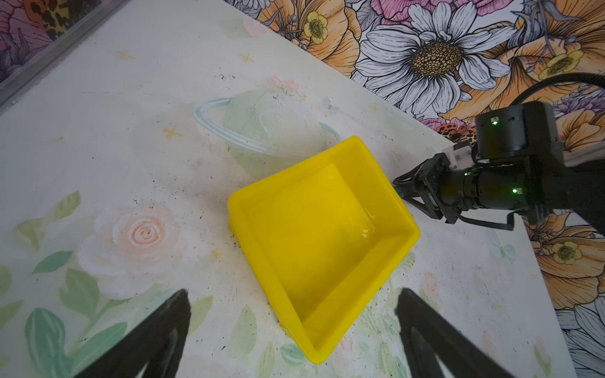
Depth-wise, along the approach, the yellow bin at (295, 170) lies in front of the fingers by 18 centimetres.
